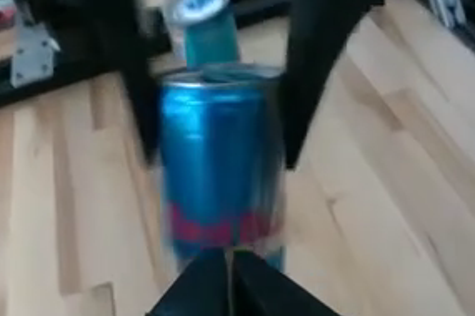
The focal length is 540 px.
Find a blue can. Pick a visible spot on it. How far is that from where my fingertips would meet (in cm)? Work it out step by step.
Where the fingertips would meet: pixel (228, 272), depth ≈ 11.0 cm
Blue can: pixel (219, 123), depth ≈ 19.4 cm
Ahead = object depth − fingertip depth = 19.4 − 11.0 = 8.4 cm
Right of the fingertips ≈ 0.5 cm
Down from the fingertips ≈ -3.9 cm
Straight-line distance = √(ahead² + right² + down²) = √(8.4² + 0.5² + (-3.9)²) = 9.3 cm
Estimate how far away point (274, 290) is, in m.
0.084
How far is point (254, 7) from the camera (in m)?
0.609
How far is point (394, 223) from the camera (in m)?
0.391
